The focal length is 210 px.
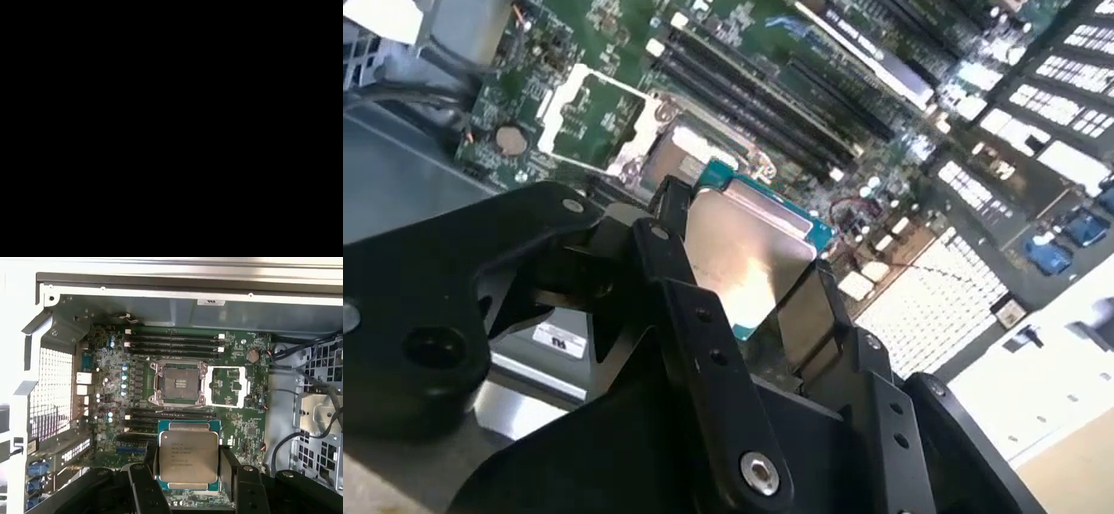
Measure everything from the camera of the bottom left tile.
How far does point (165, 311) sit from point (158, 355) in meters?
0.088

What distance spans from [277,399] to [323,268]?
21.8cm

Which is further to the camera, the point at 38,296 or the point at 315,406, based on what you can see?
the point at 315,406

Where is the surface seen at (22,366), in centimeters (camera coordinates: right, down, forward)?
(-15.4, -2.3, 21.6)

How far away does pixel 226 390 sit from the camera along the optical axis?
13.73 inches

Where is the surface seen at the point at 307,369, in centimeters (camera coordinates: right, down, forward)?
(22.3, -3.0, 34.4)

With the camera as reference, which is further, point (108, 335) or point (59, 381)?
point (108, 335)

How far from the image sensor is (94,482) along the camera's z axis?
0.095 m

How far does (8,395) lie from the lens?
380 mm

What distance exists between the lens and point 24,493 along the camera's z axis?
0.208 metres

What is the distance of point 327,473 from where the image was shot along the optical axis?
28.5 centimetres

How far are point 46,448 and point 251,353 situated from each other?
321 millimetres

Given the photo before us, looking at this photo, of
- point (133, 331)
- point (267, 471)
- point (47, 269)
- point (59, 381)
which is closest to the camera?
point (47, 269)

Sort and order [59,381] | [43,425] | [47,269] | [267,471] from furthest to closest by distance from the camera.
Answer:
1. [267,471]
2. [59,381]
3. [43,425]
4. [47,269]

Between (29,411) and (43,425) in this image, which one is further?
(43,425)

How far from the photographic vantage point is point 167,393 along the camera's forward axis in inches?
13.70

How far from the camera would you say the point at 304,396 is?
0.269m

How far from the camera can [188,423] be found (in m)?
0.165

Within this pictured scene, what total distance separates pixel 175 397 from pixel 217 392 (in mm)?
68

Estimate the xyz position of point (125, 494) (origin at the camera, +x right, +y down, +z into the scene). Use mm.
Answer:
(-23, 52, 103)

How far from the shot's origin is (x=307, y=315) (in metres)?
0.250

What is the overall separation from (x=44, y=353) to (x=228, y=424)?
0.284 m

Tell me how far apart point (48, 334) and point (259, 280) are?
225mm
